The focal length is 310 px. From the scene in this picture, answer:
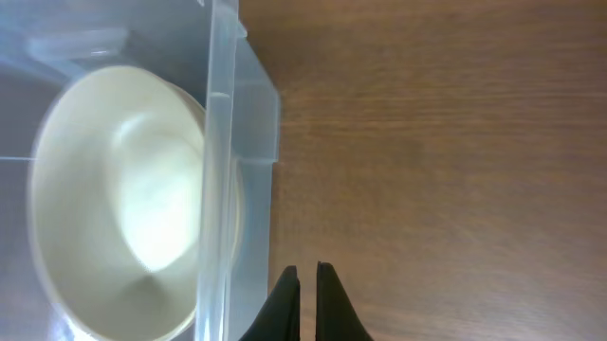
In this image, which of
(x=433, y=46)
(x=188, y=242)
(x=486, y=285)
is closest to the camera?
(x=486, y=285)

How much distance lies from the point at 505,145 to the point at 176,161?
0.879ft

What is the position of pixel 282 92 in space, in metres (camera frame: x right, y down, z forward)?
(-0.017, -0.070, 0.277)

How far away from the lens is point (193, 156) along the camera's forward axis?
264 mm

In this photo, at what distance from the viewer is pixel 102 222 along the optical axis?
29.0cm

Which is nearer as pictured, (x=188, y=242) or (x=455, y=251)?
(x=455, y=251)

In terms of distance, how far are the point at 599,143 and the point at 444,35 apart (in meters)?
0.14

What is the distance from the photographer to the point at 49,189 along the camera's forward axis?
0.891ft

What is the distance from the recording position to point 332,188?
0.853 ft

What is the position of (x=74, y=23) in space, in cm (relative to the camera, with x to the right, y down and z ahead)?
(-16.6, -10.8, 22.3)

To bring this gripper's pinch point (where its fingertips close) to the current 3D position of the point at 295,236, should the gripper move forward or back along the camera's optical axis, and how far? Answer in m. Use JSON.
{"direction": "forward", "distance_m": 0.170}

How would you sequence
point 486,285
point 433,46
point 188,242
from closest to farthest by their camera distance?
point 486,285, point 433,46, point 188,242

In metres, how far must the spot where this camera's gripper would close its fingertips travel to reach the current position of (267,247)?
0.18

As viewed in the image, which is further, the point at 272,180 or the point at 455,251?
the point at 272,180

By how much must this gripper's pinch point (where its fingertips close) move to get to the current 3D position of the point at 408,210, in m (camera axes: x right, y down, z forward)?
(0.086, -0.002, 0.149)

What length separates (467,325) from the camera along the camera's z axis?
228 millimetres

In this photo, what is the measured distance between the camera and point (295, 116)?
0.27 metres

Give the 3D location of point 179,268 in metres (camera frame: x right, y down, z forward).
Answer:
(-0.105, 0.086, 0.267)

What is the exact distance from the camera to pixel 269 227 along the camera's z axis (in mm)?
270

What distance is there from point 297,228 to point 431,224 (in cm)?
10.8

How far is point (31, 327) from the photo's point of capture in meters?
0.33

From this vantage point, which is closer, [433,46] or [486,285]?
[486,285]

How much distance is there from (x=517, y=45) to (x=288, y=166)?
0.20m

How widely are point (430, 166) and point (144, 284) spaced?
10.35 inches

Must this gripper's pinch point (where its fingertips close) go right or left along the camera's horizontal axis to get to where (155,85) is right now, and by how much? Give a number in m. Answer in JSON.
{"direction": "left", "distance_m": 0.111}

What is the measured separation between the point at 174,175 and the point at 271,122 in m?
0.10

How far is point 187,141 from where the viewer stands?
262mm
